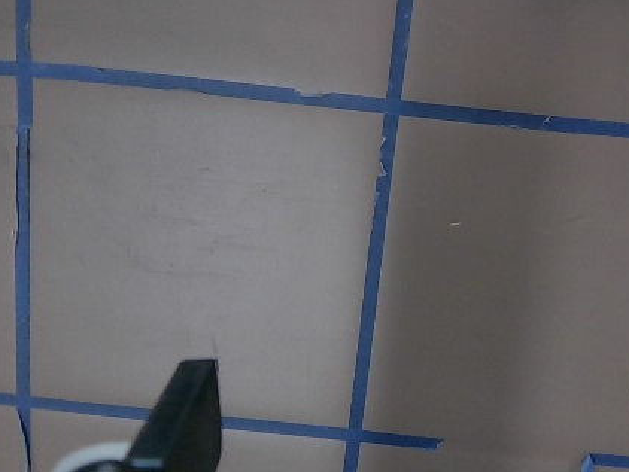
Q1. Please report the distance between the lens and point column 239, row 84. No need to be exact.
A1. 45 cm

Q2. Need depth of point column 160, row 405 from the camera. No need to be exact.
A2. 13 cm

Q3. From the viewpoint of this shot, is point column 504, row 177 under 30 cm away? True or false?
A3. false

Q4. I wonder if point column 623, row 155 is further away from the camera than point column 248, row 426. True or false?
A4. false

